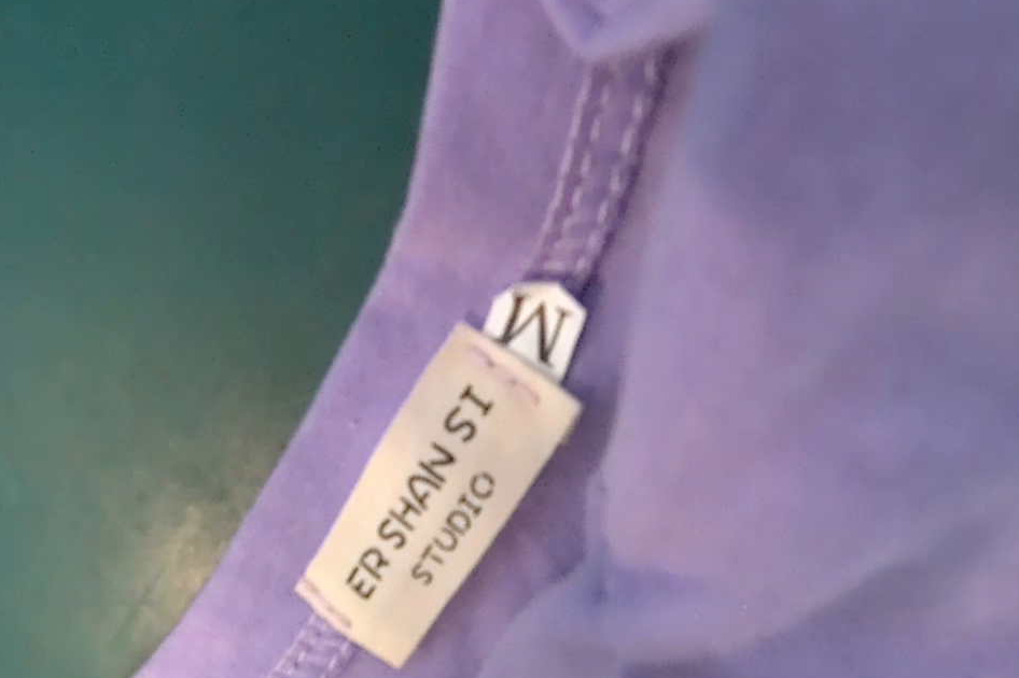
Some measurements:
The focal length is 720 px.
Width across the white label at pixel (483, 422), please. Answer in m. 0.017 metres
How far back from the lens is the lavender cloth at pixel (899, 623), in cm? 7.7 centimetres
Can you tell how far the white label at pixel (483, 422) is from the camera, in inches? 3.2 inches
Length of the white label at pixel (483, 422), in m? 0.038 metres
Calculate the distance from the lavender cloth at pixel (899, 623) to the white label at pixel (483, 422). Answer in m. 0.048 metres
